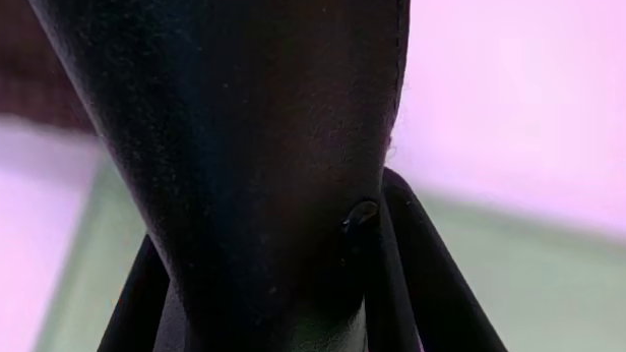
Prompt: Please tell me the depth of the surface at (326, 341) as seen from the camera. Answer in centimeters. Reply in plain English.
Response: The surface at (326, 341) is at a depth of 9.9 centimetres.

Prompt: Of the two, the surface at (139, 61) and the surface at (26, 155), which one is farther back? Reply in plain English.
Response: Of the surface at (139, 61) and the surface at (26, 155), the one with the larger depth is the surface at (26, 155).

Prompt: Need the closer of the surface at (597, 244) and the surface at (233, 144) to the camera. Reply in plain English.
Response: Depth-wise, of the surface at (597, 244) and the surface at (233, 144), the nearer is the surface at (233, 144).

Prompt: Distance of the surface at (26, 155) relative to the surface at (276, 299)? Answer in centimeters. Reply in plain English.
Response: Between the surface at (276, 299) and the surface at (26, 155), the distance is 33.0 centimetres.

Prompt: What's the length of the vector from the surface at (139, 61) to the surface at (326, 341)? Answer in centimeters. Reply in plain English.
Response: In the real scene, the surface at (139, 61) and the surface at (326, 341) are separated by 5.6 centimetres, point to point.

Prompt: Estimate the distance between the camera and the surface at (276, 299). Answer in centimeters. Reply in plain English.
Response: The surface at (276, 299) sits 8.3 centimetres from the camera.

